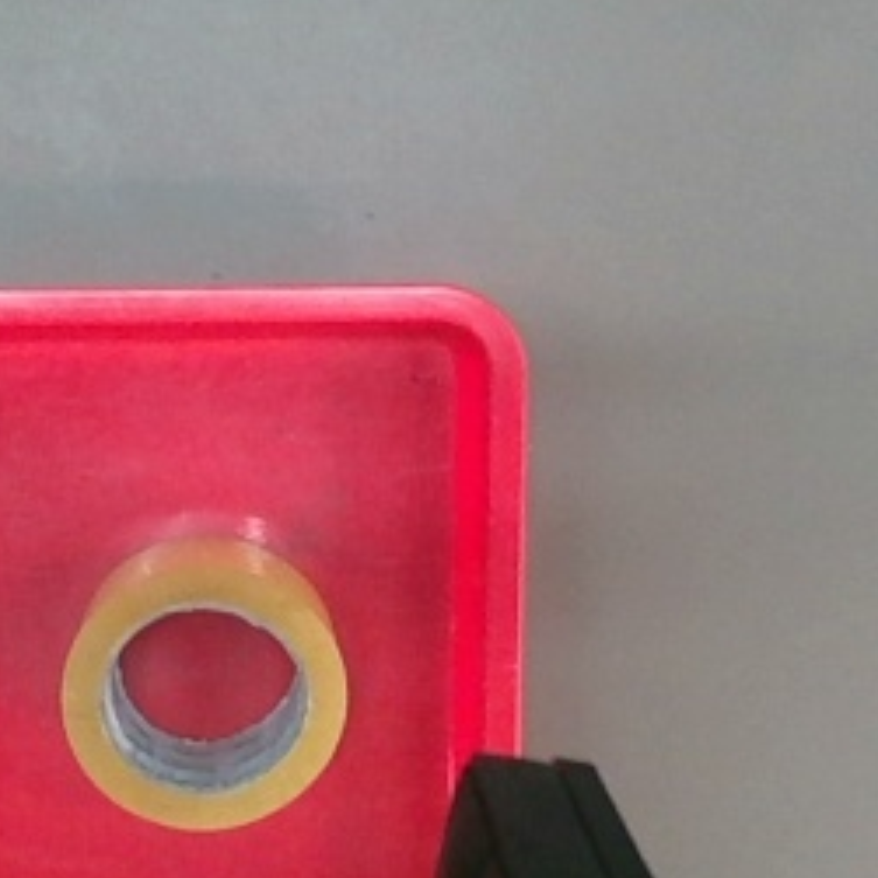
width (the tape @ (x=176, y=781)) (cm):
11.1
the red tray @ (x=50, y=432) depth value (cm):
56.9
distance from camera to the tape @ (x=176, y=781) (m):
0.544
